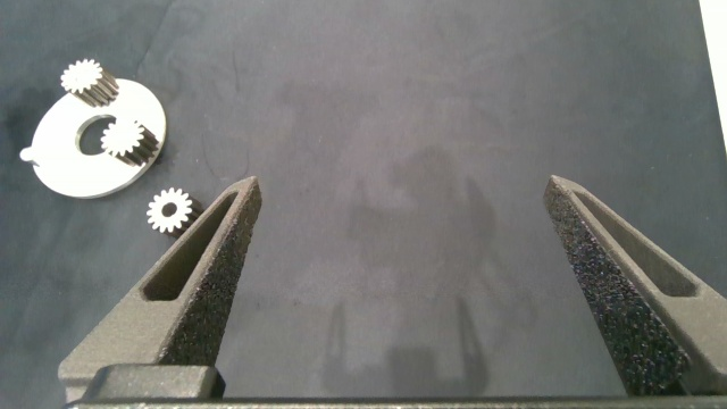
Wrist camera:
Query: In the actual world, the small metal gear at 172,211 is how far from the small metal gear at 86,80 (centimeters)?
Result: Roughly 17.2 centimeters
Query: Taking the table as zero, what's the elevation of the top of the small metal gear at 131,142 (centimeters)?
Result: Roughly 3.3 centimeters
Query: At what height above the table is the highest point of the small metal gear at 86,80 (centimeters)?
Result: Roughly 3.7 centimeters
